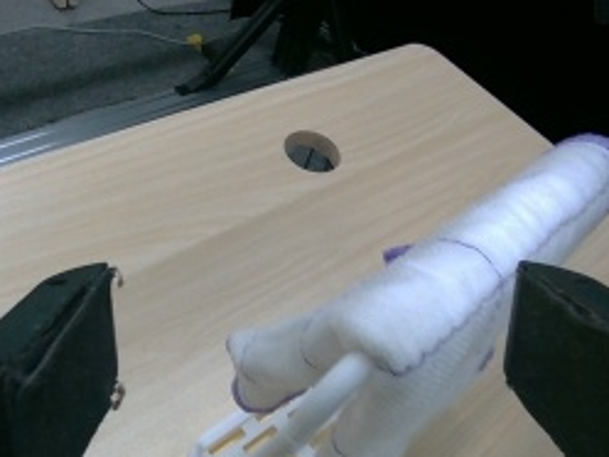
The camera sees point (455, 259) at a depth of 5.3 inches.
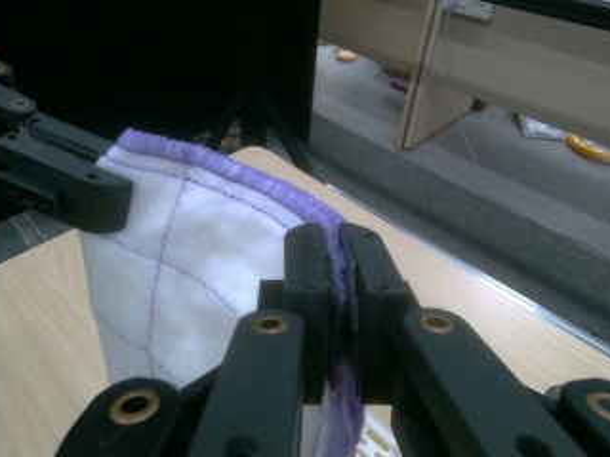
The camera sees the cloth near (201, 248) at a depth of 4.9 inches.
